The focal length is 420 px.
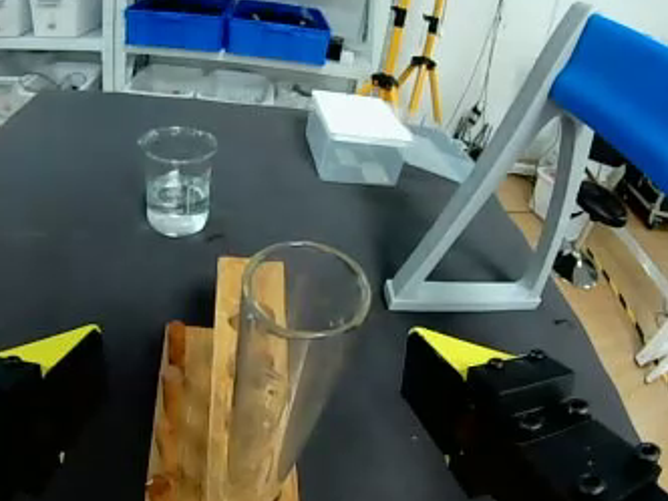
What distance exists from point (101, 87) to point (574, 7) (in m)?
2.010

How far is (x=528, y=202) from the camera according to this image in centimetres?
231.8

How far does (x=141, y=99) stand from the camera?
22.41 inches

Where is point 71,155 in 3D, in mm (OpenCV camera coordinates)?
(-306, -104, 420)

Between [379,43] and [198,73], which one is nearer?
[198,73]

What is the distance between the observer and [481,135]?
2.565m

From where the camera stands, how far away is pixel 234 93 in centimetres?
186.4

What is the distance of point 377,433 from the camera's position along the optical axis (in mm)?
267

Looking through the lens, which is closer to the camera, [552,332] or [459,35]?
[552,332]

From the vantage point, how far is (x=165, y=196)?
33.3 centimetres

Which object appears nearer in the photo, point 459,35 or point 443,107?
point 459,35

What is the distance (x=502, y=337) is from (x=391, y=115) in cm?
31.0

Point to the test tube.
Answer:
(280,379)

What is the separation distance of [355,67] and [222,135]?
135.2 centimetres

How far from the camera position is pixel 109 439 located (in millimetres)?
215

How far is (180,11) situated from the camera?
5.608 ft

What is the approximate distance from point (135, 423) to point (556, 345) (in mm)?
359

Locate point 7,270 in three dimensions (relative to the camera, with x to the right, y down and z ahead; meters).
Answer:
(-0.266, 0.027, 0.276)
